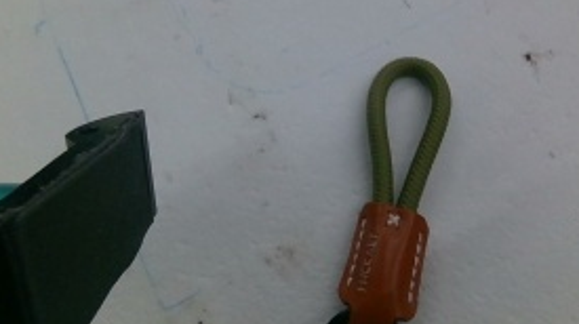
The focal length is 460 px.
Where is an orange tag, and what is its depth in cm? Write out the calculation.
Pixel: (384, 266)
Endpoints: (347, 262), (419, 280)
Size in the image = √((419 - 347)² + (280 - 262)²) = 74 px
True size ≈ 2.3 cm
Distance from the camera = focal length × true size / size in the image = 460 × 2.3 / 74 = 14.3 cm
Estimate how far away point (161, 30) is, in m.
0.207
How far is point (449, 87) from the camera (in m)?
0.186
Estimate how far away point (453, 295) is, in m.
0.150
